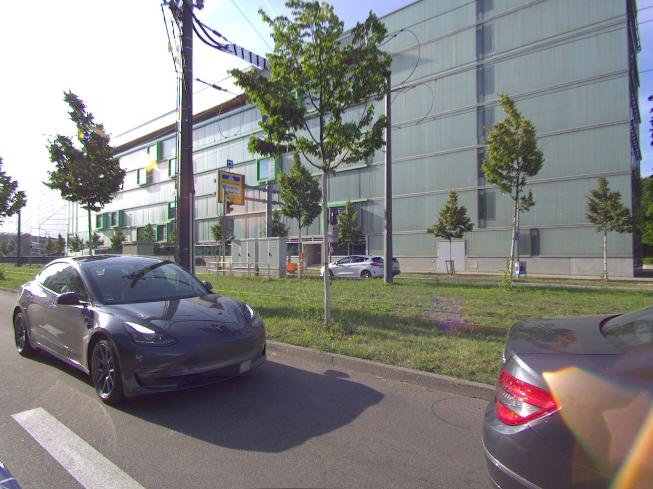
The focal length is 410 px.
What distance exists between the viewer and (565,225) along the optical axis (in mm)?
32873

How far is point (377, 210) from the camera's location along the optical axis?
43.3 m

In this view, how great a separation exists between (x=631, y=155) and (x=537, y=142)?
22.5 metres

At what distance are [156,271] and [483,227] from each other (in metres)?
34.7

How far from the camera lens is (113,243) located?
69.3m

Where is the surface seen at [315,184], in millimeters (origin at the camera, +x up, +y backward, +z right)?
(3075, -21531, -580)

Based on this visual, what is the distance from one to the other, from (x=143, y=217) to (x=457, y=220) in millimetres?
61467

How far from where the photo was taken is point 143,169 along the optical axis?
73.3 meters

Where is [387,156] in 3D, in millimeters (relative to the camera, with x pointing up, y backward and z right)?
(3746, -18048, 2629)

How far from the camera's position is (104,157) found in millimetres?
13183

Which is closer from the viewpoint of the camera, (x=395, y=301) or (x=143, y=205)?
(x=395, y=301)

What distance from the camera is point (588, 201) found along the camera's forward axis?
2761 centimetres

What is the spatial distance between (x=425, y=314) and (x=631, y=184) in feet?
95.8

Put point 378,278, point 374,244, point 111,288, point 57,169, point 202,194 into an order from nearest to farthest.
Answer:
point 111,288 < point 57,169 < point 378,278 < point 374,244 < point 202,194

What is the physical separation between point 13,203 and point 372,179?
31907mm

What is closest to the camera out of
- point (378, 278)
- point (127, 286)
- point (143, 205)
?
point (127, 286)

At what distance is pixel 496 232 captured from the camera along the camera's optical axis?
118 feet

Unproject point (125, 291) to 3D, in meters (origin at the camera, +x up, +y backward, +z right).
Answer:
(-0.65, -5.53, -2.83)

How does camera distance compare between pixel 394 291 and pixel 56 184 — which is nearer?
pixel 56 184

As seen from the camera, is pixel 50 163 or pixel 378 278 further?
pixel 378 278

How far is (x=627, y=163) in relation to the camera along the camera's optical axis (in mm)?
30765

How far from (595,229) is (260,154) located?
32.6m

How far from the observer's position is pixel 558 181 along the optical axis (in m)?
33.4
